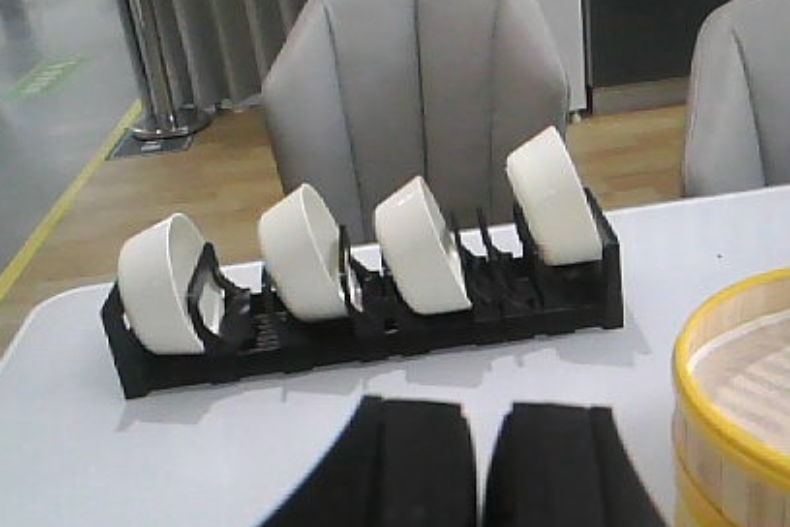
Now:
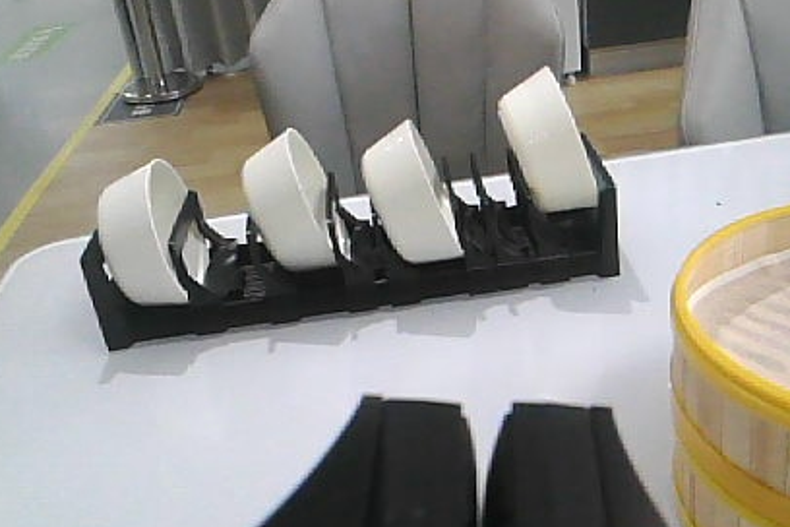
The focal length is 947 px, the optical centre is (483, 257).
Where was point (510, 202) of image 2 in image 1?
[516, 253]
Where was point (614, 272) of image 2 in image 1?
[618, 324]
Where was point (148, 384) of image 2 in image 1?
[164, 432]
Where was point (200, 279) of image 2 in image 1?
[215, 329]
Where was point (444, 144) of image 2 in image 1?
[451, 192]
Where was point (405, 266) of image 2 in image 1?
[415, 317]
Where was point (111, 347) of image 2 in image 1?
[128, 396]
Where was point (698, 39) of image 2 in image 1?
[699, 91]
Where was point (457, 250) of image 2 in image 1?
[465, 303]
